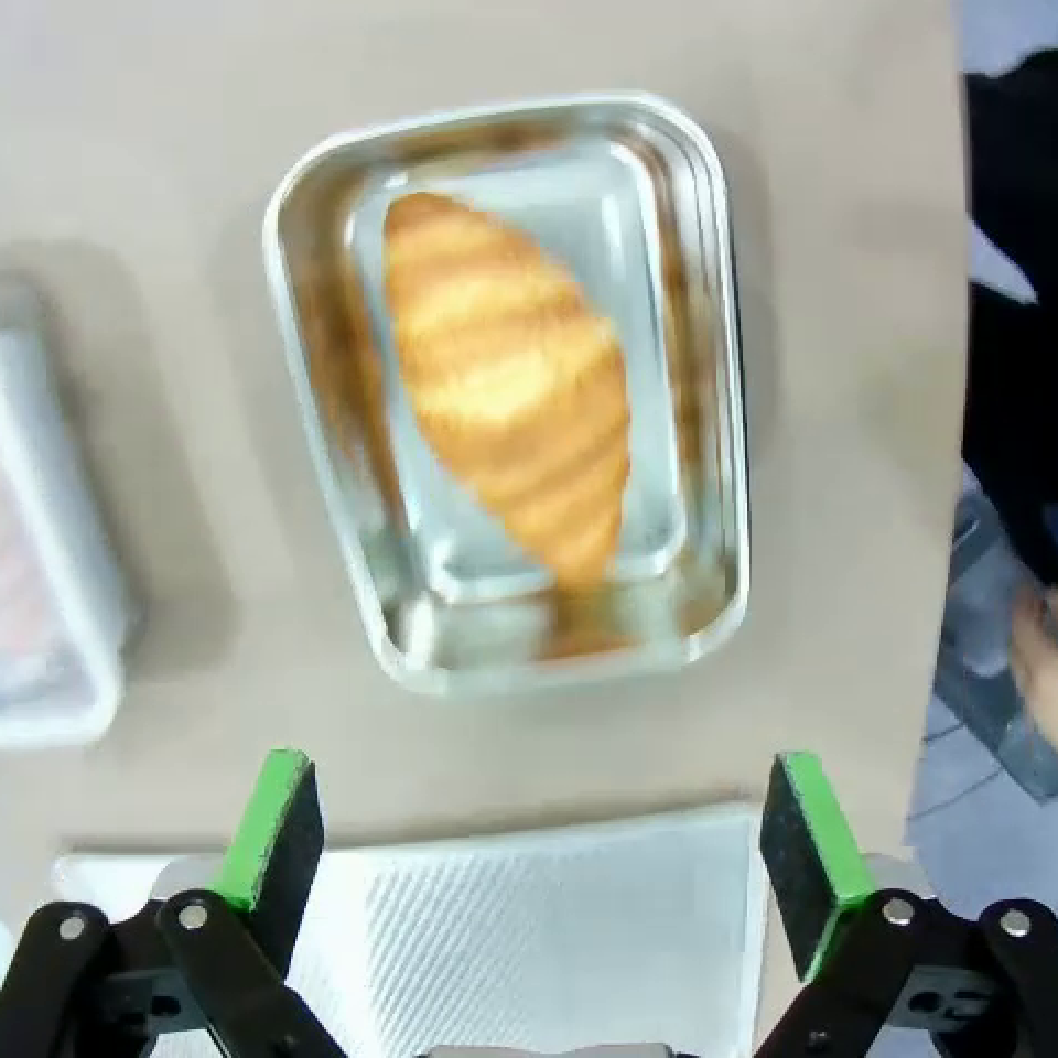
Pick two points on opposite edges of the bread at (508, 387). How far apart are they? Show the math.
Physical size ≈ 6.7 cm
Edge pixels: (413, 407), (622, 365)
Size in pixels = √((622 − 413)² + (407 − 365)²) = 213 px
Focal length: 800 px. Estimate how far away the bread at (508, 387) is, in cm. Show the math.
Depth = focal length × physical size ÷ size in pixels = 800 × 6.7 ÷ 213 = 25.2 cm
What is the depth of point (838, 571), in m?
0.322
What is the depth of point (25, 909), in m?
0.418
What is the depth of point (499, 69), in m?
0.232
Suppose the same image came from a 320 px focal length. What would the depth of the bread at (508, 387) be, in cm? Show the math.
Depth = focal length × physical size ÷ size in pixels = 320 × 6.7 ÷ 213 = 10.1 cm
